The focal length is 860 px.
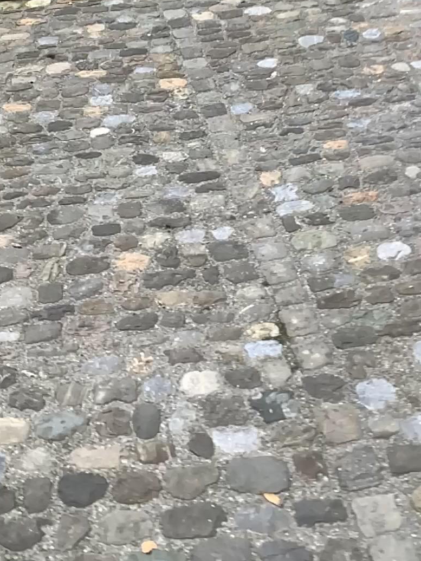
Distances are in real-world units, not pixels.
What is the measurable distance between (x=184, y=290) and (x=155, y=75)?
49.6 inches

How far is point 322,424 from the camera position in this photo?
1841 millimetres

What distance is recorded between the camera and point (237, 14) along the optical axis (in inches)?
141

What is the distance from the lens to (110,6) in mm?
3730

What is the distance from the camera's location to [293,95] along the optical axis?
297cm

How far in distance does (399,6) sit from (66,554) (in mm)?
2704

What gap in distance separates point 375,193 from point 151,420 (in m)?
1.01

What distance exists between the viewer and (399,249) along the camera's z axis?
2.26m

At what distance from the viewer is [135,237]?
7.78 feet

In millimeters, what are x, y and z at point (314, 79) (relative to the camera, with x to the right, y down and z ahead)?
(373, -720, 3054)

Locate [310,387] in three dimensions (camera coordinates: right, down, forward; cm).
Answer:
(22, 23, 192)

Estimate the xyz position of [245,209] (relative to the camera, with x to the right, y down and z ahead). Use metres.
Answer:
(0.10, -0.20, 2.46)

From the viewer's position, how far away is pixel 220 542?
164 centimetres

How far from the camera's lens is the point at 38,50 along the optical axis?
3.40 metres

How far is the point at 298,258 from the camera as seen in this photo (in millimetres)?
2271
